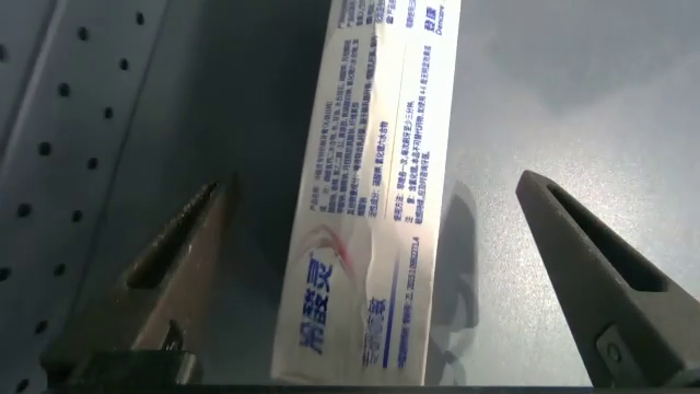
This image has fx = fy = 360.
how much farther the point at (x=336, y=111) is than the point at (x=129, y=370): 35 millimeters.
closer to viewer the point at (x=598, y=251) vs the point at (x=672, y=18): The point at (x=598, y=251).
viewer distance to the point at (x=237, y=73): 164 millimeters.
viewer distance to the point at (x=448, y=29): 100 millimeters.
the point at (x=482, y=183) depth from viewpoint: 146 millimeters.
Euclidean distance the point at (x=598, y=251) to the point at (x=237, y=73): 154 millimeters.
